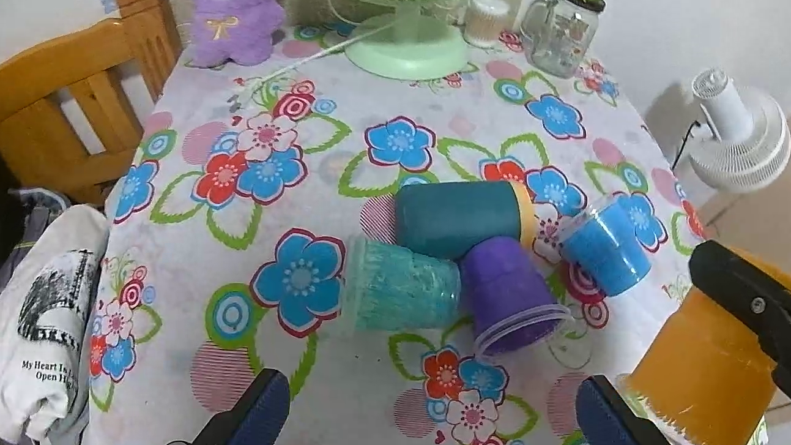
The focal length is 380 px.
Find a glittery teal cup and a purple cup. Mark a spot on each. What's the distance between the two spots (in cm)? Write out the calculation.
Glittery teal cup: pixel (402, 292), depth ≈ 24.8 cm
Purple cup: pixel (509, 295), depth ≈ 25.3 cm
Gap in the image plane ≈ 7.3 cm
Depth gap = 25.3 - 24.8 = 0.5 cm
Straight-line distance = √(gap in the image plane² + depth gap²) = √(7.3² + 0.5²) = 7.3 cm
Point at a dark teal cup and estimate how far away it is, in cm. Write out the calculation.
Pixel: (457, 218)
Opposite edges: (395, 223), (522, 218)
Size in pixels = √((522 - 395)² + (223 - 218)²) = 127 px
Physical size ≈ 10.2 cm
Depth = focal length × physical size / size in pixels = 380 × 10.2 / 127 = 30.5 cm
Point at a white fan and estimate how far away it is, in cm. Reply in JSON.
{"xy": [739, 142], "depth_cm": 57.3}
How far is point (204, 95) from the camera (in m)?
0.386
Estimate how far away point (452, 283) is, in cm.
26.4
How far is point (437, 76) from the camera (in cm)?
44.7
